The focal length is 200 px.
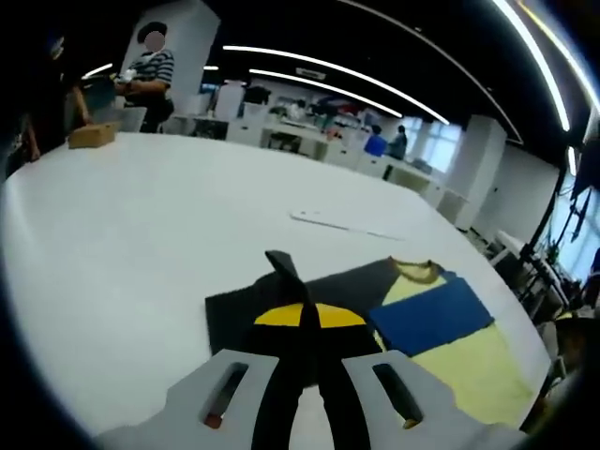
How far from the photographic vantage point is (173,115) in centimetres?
178.4

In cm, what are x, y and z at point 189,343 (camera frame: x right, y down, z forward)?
(-11.7, 12.0, 14.3)

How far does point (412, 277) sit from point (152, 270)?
422 mm

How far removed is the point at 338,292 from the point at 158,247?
10.79 inches

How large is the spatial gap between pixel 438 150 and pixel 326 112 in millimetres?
3271

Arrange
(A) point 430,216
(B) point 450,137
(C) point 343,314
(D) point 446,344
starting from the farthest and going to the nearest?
(B) point 450,137
(A) point 430,216
(D) point 446,344
(C) point 343,314

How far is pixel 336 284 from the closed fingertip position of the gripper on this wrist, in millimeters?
162

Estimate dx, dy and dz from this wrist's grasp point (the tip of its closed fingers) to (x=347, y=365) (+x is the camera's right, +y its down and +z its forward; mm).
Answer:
(17, 2, -66)

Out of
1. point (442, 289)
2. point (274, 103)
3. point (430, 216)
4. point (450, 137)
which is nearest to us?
point (442, 289)

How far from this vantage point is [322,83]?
463.9cm

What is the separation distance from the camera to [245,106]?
186.6cm

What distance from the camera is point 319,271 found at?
29.6 cm

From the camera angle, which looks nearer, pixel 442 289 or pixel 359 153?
pixel 442 289

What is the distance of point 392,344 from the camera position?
19.5 cm

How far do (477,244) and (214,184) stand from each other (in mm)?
4236

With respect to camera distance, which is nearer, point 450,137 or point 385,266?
point 385,266

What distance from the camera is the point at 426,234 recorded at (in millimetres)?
536

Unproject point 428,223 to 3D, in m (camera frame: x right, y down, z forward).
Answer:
(0.443, 0.007, 0.638)

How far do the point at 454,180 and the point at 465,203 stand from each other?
0.615 m

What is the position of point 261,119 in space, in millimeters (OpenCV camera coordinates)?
(-528, -1143, 1977)

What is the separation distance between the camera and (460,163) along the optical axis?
3.122 m

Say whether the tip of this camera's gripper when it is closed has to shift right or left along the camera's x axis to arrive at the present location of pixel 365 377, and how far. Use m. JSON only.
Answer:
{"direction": "right", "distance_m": 0.022}

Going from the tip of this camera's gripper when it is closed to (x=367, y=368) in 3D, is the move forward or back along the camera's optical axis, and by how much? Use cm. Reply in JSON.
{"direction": "back", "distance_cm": 6.9}

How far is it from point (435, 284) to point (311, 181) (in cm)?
48.5

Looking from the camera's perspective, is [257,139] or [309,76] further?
[309,76]

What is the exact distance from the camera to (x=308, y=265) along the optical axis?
0.300 metres

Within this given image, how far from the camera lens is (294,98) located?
196.76 inches
